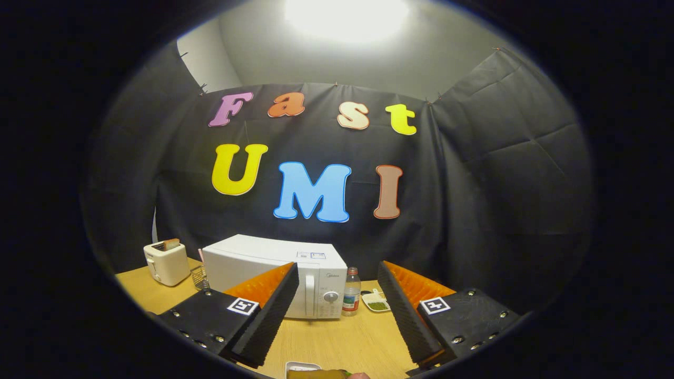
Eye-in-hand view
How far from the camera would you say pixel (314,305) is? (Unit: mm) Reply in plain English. Pixel (314,305) sits 366 mm from the camera.
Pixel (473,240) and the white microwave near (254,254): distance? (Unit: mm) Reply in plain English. Pixel (473,240) and the white microwave near (254,254) sit about 823 mm from each other.
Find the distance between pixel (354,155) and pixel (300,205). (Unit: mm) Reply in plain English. The actual distance between pixel (354,155) and pixel (300,205) is close to 375 mm.
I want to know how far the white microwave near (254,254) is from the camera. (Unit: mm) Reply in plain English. Along the camera's viewing axis, the white microwave near (254,254) is 387 mm out.
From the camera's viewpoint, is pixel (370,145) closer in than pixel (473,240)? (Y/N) N
